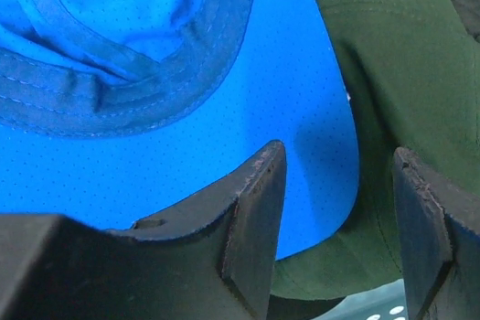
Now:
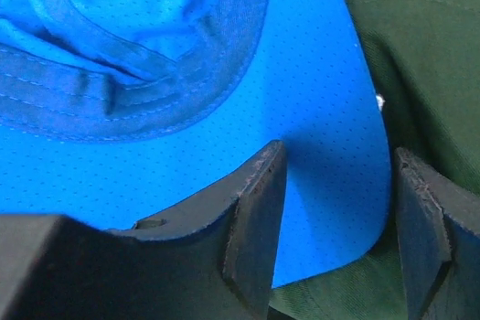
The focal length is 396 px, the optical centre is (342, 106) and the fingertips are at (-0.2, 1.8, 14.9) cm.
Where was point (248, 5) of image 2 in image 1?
[232, 13]
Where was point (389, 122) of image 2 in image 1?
[355, 112]
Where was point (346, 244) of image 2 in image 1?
[319, 224]
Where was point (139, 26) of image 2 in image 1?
[129, 29]
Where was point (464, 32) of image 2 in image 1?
[417, 39]
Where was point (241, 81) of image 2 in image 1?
[224, 81]
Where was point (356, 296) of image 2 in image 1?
[328, 270]
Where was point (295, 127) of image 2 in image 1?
[274, 121]
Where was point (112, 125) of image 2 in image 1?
[99, 122]
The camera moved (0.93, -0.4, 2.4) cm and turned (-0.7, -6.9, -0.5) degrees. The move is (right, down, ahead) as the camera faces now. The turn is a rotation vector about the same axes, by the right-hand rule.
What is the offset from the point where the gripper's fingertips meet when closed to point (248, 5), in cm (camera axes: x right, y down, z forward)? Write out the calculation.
In image 1: (232, 13)
Lens distortion: small
With the camera's turn undone = (232, 13) rotated by (0.7, 6.9, 0.5) degrees = (283, 10)
Parallax in x = 283 - 248 = 35 px
Pixels from centre = 283 - 342 = -59 px
Depth = (focal length * move right - pixels from centre * move ahead) / parallax = (396 * 0.93 - (-59) * 2.4) / 35 = (368.28 - (-141.6)) / 35 = 509.88 / 35 = 14.6 cm
Right of the camera = (x - centre x) * depth / focal length = (248 - 342) * 14.6 / 396 = -3.5 cm
Down from the camera = (y - centre y) * depth / focal length = (5 - 106) * 14.6 / 396 = -3.7 cm
From the fingertips = (right, down, depth) - fingertips = (-3.5, -3.7, 14.6) - (-0.2, 1.8, 14.9) = (-3.3, -5.5, -0.3) cm
Between the fingers? no
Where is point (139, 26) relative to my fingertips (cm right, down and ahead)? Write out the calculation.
In image 1: (129, 29)
Lens distortion: small
With the camera's turn undone = (129, 29) rotated by (0.7, 6.9, 0.5) degrees = (187, 27)
Parallax in x = 187 - 139 = 48 px
Pixels from centre = 187 - 342 = -155 px
Depth = (focal length * move right - pixels from centre * move ahead) / parallax = (396 * 0.93 - (-155) * 2.4) / 48 = (368.28 - (-372)) / 48 = 740.28 / 48 = 15.4 cm
Right of the camera = (x - centre x) * depth / focal length = (139 - 342) * 15.4 / 396 = -7.9 cm
Down from the camera = (y - centre y) * depth / focal length = (26 - 106) * 15.4 / 396 = -3.1 cm
From the fingertips = (right, down, depth) - fingertips = (-7.9, -3.1, 15.4) - (-0.2, 1.8, 14.9) = (-7.7, -4.9, 0.5) cm
Between the fingers? no
